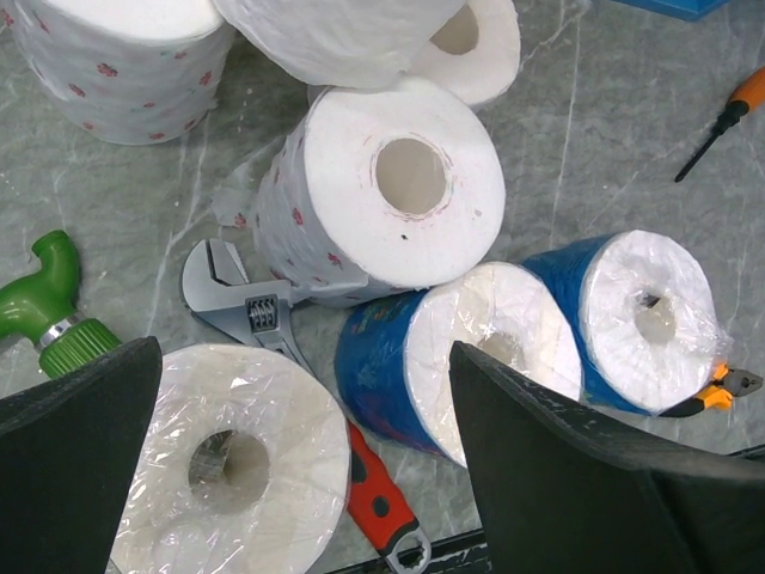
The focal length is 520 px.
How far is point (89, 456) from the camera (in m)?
0.104
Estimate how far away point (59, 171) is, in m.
0.306
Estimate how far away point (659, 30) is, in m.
0.510
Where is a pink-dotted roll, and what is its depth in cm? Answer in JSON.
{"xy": [126, 59], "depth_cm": 23.2}
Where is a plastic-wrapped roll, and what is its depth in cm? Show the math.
Location: (625, 280)
Edge pixels: (598, 237), (677, 402)
Size in the image = √((677 − 598)² + (402 − 237)²) = 183 px
Real size ≈ 11.1 cm
Depth = focal length × real size ÷ size in the image = 520 × 11.1 ÷ 183 = 31.5 cm
